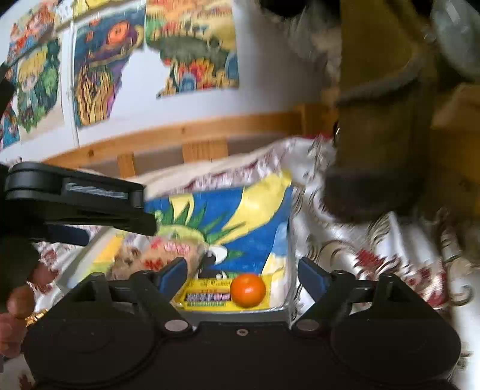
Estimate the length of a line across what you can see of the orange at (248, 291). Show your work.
True size ≈ 3.4 cm
Edge pixels: (229, 291), (266, 291)
Apparent size = 266 - 229 = 37 px
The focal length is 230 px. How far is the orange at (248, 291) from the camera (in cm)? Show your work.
Distance = focal length × true size / apparent size = 230 × 3.4 / 37 = 21.1 cm
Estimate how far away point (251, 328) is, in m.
0.057
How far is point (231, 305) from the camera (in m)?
0.203
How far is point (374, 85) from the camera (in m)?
0.168
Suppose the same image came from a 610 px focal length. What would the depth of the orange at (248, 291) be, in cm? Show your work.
Distance = focal length × true size / apparent size = 610 × 3.4 / 37 = 56.1 cm
